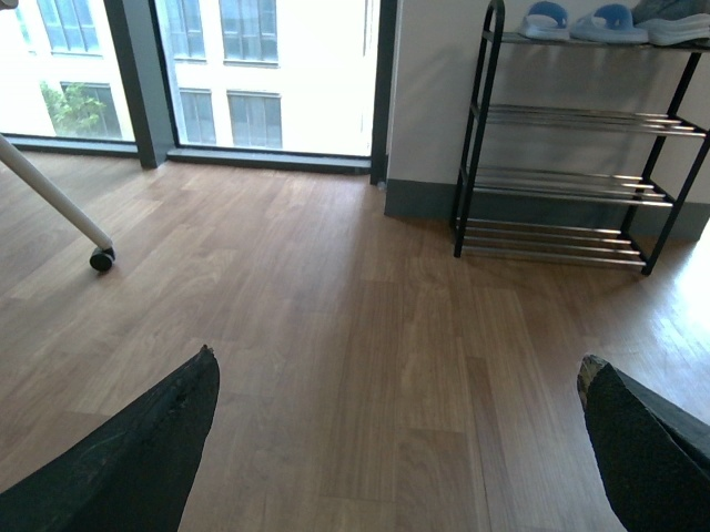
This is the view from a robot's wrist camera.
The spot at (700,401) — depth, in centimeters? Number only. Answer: 73.6
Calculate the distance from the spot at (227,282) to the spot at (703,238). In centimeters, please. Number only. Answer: 134.2
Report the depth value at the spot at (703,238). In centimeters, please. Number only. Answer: 127.9
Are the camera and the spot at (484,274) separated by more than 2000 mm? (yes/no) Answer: No.
